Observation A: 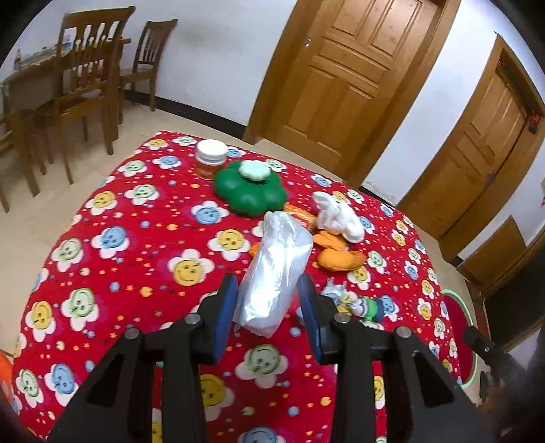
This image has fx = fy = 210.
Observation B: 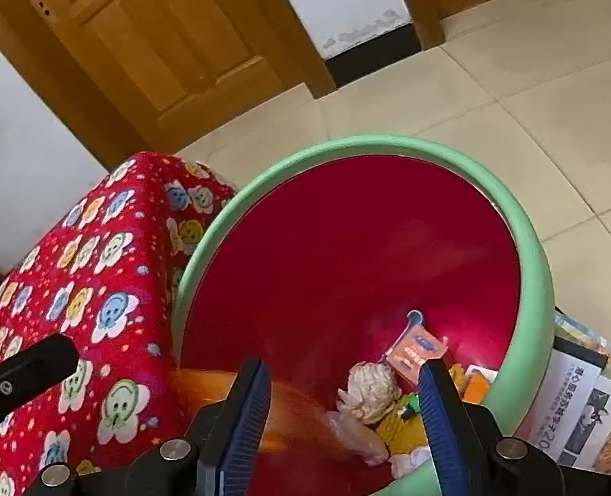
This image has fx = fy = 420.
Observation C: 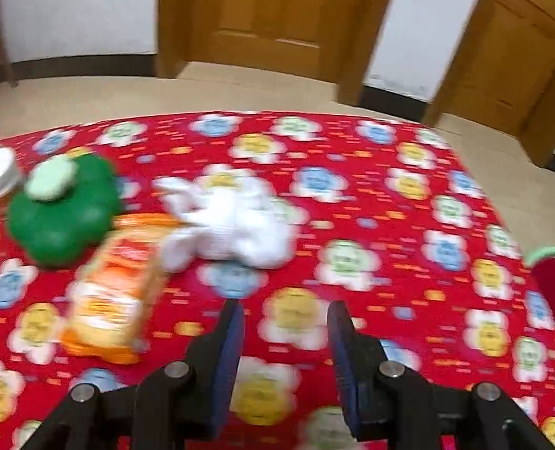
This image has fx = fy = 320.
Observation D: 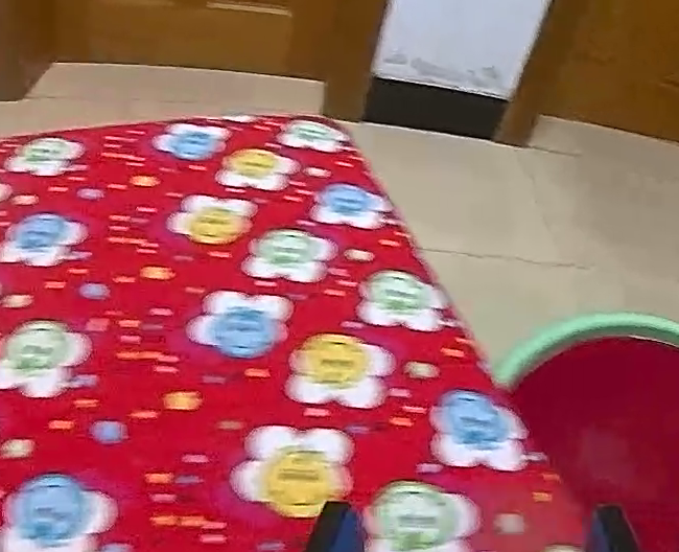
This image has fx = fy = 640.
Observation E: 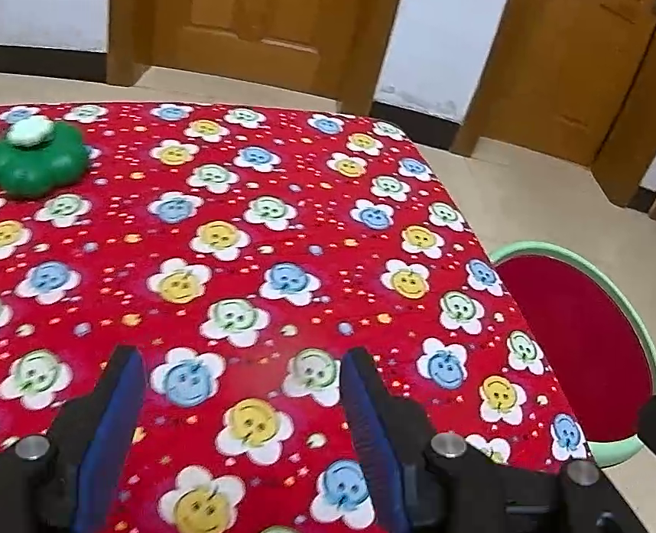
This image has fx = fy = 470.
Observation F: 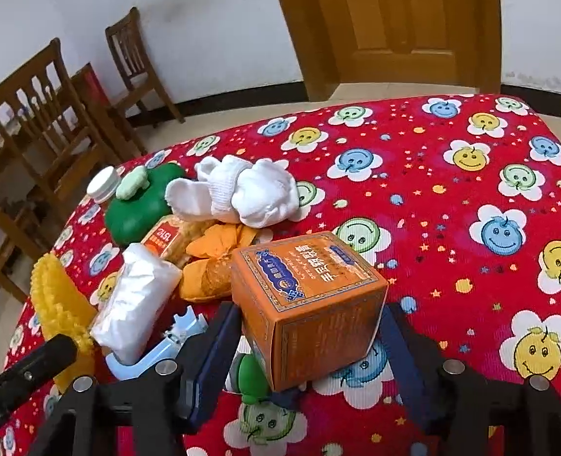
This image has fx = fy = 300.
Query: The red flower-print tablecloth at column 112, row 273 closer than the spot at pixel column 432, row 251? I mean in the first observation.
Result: Yes.
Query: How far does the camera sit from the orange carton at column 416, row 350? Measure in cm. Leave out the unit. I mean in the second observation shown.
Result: 38.6
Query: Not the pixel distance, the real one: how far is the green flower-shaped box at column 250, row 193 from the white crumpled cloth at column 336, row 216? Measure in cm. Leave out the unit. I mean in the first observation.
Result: 10.5
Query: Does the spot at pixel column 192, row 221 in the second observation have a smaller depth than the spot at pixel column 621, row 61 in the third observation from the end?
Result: Yes.
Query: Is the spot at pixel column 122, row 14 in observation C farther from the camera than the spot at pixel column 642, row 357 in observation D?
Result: Yes.
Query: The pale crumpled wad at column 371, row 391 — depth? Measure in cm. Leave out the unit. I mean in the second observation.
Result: 38.7
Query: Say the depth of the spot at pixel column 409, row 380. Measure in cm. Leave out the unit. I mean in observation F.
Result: 7.4
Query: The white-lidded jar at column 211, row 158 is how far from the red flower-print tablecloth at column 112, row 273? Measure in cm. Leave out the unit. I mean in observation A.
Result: 17.3
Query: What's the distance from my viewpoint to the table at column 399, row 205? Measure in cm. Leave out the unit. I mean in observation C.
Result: 25.1
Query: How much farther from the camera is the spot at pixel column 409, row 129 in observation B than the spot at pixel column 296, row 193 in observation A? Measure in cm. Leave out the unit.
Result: 84.1
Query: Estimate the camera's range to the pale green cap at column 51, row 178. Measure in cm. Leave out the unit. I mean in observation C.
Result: 17.2
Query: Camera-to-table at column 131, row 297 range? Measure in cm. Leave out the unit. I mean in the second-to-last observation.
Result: 27.1
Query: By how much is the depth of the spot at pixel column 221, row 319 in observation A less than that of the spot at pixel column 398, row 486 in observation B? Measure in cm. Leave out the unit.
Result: 5.3
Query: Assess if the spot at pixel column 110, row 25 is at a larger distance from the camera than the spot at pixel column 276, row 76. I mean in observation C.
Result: No.
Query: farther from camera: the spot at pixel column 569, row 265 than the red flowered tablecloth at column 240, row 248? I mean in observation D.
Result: Yes.
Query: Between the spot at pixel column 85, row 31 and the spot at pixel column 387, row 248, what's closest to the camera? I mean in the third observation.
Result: spot at pixel column 387, row 248
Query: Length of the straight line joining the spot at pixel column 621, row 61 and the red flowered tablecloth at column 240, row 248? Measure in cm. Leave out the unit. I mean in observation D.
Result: 175.1
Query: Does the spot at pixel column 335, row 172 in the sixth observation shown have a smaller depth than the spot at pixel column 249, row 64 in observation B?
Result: Yes.
